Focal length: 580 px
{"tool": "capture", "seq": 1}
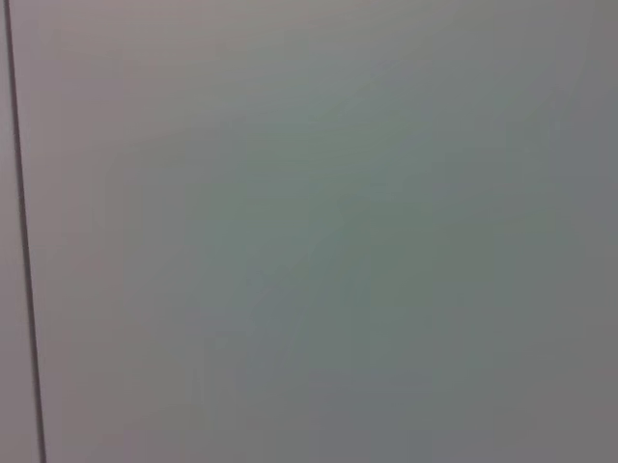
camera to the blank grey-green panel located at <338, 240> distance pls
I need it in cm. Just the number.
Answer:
35.4
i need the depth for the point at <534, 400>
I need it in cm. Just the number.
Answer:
32.0
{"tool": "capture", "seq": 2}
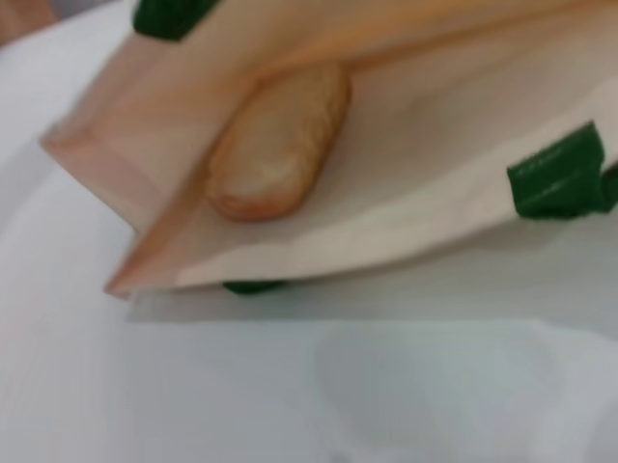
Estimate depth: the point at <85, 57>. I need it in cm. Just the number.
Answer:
56.9
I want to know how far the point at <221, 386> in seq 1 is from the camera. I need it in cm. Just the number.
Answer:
36.0
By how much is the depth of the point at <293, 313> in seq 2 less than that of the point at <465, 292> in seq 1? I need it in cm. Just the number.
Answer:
4.3
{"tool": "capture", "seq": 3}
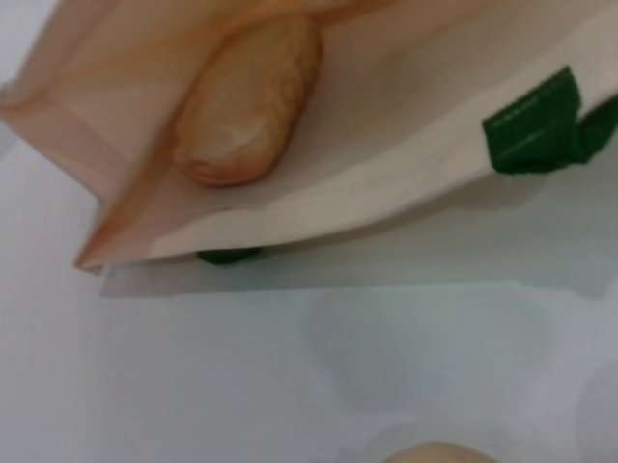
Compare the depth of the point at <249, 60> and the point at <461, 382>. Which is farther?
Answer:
point at <249, 60>
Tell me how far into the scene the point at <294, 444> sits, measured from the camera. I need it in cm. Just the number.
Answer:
23.3
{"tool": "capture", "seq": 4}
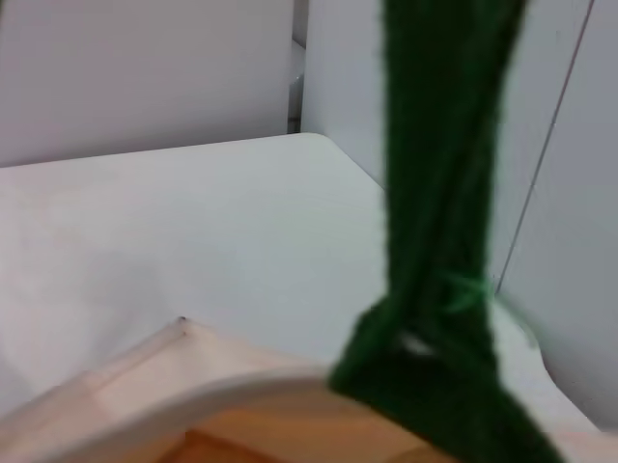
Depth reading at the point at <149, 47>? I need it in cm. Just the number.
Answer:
58.5
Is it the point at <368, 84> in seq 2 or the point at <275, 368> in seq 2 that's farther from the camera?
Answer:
point at <368, 84> in seq 2
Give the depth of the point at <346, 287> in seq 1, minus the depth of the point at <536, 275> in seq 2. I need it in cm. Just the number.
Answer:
8.2
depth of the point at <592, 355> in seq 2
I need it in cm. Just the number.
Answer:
23.5
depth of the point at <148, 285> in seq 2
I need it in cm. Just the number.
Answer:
31.8
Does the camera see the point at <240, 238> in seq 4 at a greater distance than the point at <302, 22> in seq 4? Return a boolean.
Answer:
false
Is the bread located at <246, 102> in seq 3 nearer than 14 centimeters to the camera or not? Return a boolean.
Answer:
false
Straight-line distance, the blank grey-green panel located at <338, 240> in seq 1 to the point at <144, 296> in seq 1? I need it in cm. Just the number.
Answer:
13.4
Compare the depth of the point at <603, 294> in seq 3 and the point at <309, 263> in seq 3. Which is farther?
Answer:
point at <309, 263> in seq 3
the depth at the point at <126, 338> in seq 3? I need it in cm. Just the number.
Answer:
28.7
